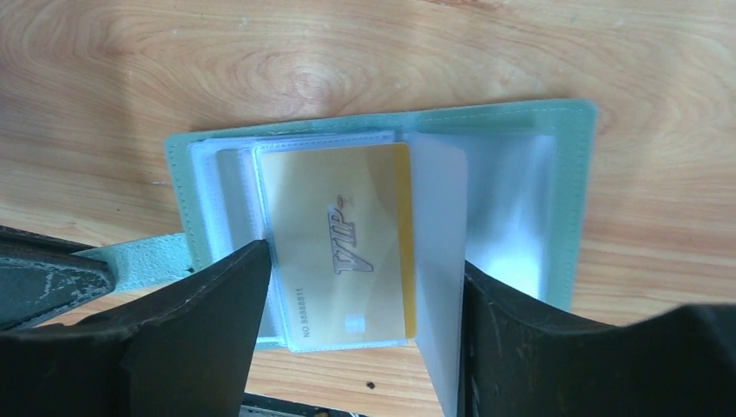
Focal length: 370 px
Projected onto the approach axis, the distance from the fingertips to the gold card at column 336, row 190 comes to 13 mm.
